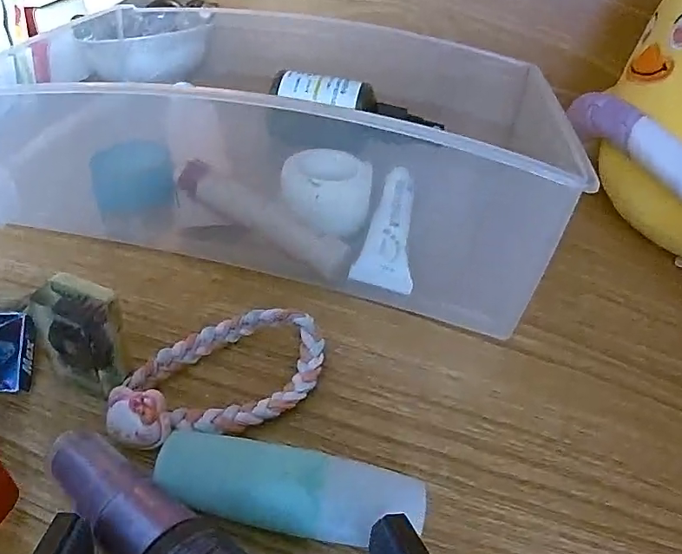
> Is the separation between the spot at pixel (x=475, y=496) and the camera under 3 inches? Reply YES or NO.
NO
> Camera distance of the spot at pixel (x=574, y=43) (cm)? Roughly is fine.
35 centimeters
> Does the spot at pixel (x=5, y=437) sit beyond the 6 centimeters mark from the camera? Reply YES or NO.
YES
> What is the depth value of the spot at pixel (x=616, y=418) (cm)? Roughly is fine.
18 centimeters
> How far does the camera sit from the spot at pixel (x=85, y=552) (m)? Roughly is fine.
0.09 meters
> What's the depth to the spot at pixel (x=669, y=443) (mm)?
173 millimeters
